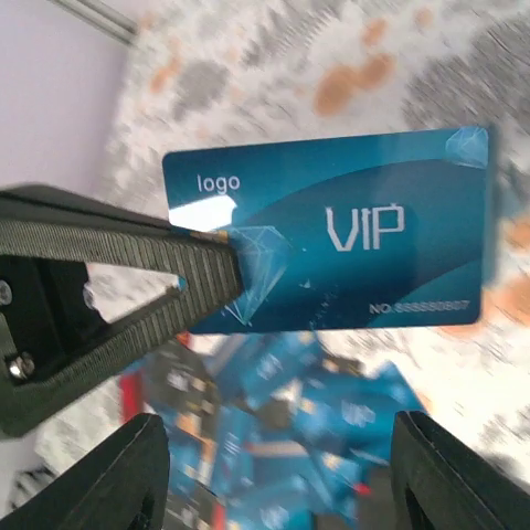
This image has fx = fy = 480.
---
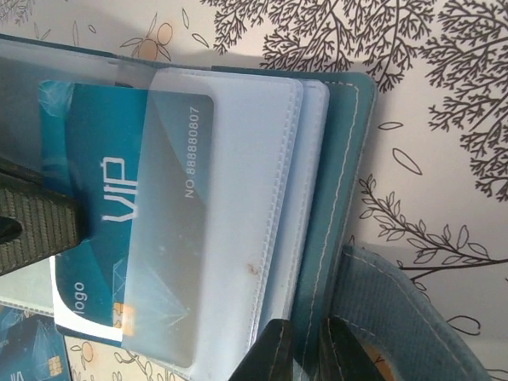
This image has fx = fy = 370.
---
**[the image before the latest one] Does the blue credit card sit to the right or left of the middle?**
right

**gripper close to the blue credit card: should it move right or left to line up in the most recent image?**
left

